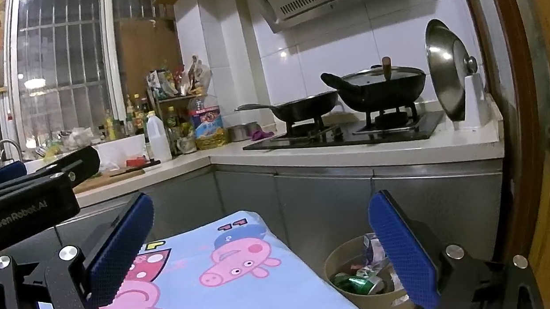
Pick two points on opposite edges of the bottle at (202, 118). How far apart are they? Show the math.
Physical size ≈ 16.3 cm
Opposite edges: (191, 121), (220, 114)
Size in pixels = √((220 - 191)² + (121 - 114)²) = 30 px
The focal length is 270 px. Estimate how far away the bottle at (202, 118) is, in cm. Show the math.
Distance from the camera = focal length × physical size / size in pixels = 270 × 16.3 / 30 = 146.7 cm
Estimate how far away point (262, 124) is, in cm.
160.6
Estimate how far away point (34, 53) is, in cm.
127.3
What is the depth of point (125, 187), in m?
0.940
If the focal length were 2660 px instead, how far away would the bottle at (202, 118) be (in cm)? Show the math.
Distance from the camera = focal length × physical size / size in pixels = 2660 × 16.3 / 30 = 1445.3 cm
